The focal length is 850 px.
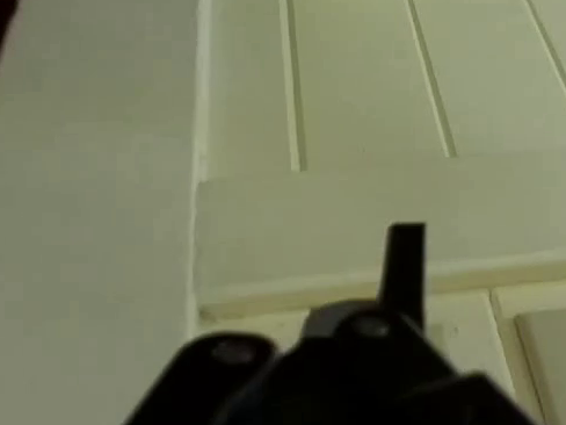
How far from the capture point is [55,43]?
0.518 m

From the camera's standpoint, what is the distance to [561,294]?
37.8 cm

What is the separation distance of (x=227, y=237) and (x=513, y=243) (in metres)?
0.132

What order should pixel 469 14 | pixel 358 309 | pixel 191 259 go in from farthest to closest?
pixel 469 14, pixel 191 259, pixel 358 309

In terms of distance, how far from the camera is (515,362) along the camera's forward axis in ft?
1.167

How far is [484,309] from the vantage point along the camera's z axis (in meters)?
0.376

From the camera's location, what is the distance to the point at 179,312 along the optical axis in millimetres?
373

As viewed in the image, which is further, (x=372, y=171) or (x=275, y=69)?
(x=275, y=69)

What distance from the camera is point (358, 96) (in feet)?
1.610

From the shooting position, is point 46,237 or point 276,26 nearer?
point 46,237

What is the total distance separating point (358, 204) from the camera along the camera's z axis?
1.349 ft

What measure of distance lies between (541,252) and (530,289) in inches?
0.70

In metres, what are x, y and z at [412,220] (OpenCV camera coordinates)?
(0.061, 0.004, 0.401)

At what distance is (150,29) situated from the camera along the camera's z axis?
0.526 metres

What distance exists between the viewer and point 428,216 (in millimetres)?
401

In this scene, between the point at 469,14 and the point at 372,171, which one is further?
the point at 469,14

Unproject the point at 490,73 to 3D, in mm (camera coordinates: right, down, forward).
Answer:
(124, -84, 498)

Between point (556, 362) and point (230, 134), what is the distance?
0.218 m

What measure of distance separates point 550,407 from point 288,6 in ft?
1.072

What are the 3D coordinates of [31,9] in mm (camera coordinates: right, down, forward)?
(-149, -123, 544)

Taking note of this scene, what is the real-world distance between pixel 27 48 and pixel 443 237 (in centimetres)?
27.4

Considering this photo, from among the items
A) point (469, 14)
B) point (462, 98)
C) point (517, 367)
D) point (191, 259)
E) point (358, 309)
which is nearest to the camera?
point (358, 309)

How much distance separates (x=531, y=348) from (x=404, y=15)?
0.269 meters
